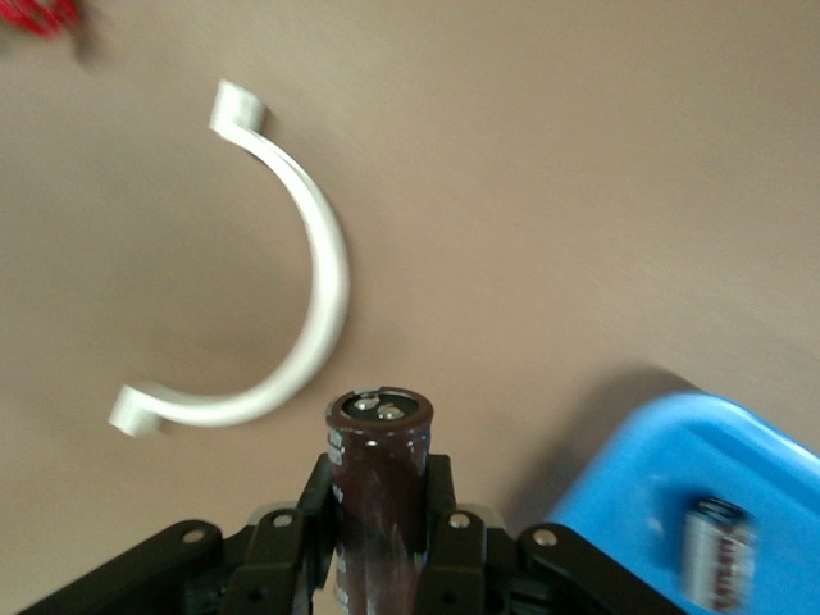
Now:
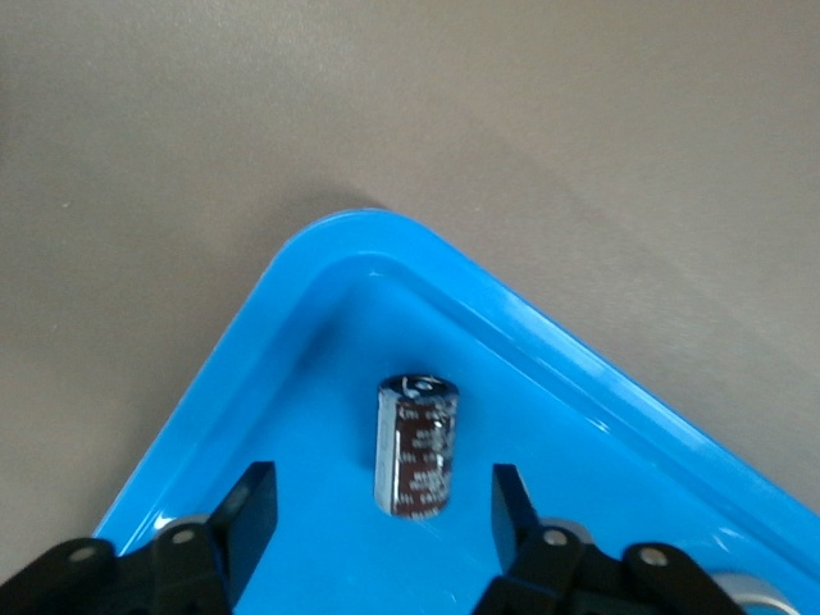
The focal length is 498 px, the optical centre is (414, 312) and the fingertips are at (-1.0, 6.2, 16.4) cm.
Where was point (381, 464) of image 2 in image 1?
[691, 567]
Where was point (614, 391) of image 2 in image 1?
out of view
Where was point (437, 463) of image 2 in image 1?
[738, 570]
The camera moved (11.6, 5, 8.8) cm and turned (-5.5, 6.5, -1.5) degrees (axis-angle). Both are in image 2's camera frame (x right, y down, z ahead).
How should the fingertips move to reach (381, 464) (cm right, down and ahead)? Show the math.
In image 1: (691, 567)
Lens distortion: small
Corrected for the turn = (691, 567) rotated by (5.5, -6.5, 1.5) degrees = (606, 504)
Parallax in x = 606 − 381 = 225 px
Pixels from centre = 606 − 414 = 192 px
Depth = (focal length × move right − pixels from centre × move ahead) ÷ parallax = (498 × 11.6 − 192 × 8.8) ÷ 225 = (5776.8 − 1689.6) ÷ 225 = 4087.2 ÷ 225 = 18.2 cm
Right of the camera = (x − centre x) × depth ÷ focal length = (381 − 414) × 18.2 ÷ 498 = -1.2 cm
Down from the camera = (y − centre y) × depth ÷ focal length = (464 − 312) × 18.2 ÷ 498 = 5.6 cm
From the fingertips = (right, down, depth) − fingertips = (-1.2, 5.6, 18.2) − (-1.0, 6.2, 16.4) = (-0.2, -0.6, 1.8) cm
Between the fingers? no
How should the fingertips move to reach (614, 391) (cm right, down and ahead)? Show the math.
In image 1: out of view, so can't triangulate
Estimated depth ≈ 16.8 cm
Right of the camera = (x − centre x) × depth ÷ focal length = (614 − 414) × 16.8 ÷ 498 = 6.7 cm
Down from the camera = (y − centre y) × depth ÷ focal length = (391 − 312) × 16.8 ÷ 498 = 2.7 cm
From the fingertips = (right, down, depth) − fingertips = (6.7, 2.7, 16.8) − (-1.0, 6.2, 16.4) = (7.7, -3.5, 0.4) cm
Between the fingers? no
